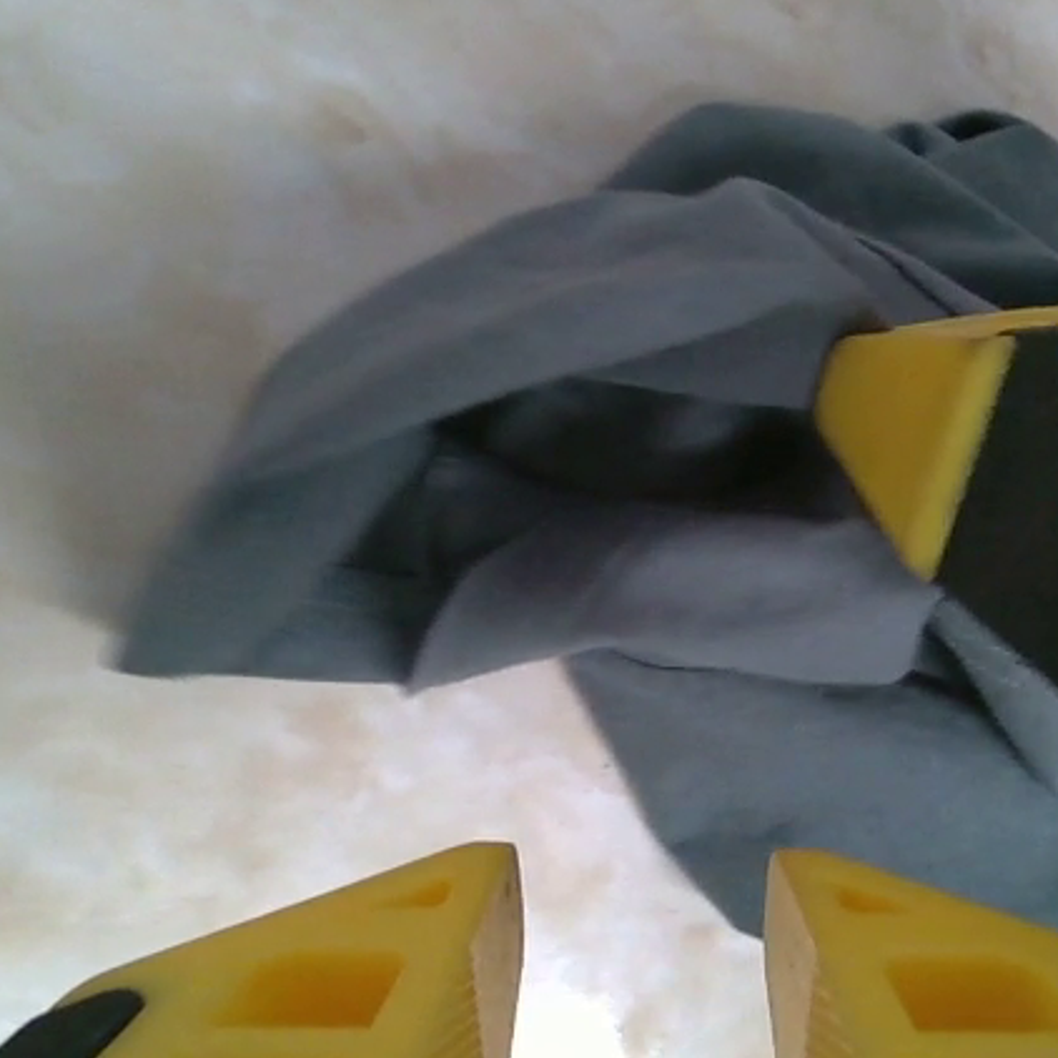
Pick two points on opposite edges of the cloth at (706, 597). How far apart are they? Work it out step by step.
True span ≈ 18.1 cm
Edges: (681, 864), (753, 108)
Apparent span = √((753 − 681)² + (864 − 108)²) = 759 px
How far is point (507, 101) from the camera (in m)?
0.230
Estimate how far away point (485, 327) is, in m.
0.154
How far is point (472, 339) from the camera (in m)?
0.153
